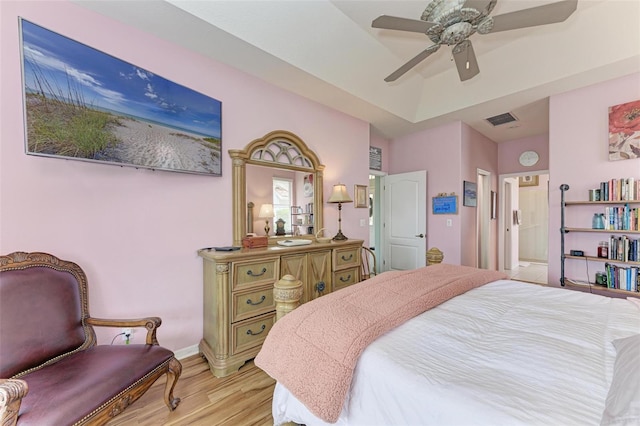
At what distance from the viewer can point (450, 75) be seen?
328 centimetres

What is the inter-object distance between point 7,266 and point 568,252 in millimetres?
4746

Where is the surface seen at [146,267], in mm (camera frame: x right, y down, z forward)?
(-1355, 426, 1973)

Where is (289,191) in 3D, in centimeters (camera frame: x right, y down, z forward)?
(-34, -24, 284)

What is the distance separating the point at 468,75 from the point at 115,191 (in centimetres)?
290

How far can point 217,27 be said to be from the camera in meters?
1.88

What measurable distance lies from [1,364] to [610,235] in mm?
4770

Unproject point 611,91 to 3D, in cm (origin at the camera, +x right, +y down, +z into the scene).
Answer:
(300, -125, 260)

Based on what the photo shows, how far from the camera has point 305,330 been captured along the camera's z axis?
45.0 inches

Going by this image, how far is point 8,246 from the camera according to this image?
58.3 inches

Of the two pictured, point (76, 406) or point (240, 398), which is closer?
point (76, 406)

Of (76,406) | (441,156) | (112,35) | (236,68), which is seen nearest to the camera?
(76,406)

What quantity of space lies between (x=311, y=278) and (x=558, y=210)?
9.82ft

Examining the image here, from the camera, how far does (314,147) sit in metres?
3.13

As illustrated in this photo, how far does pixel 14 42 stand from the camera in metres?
1.49

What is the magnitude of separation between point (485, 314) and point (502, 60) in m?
2.97

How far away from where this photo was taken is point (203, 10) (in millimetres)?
1790

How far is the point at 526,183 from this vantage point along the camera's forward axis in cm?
653

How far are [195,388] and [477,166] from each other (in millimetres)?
4767

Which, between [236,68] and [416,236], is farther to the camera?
[416,236]

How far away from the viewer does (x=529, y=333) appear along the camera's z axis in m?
1.10

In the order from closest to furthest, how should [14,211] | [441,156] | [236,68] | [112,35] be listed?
[14,211] → [112,35] → [236,68] → [441,156]

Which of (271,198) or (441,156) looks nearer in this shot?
(271,198)
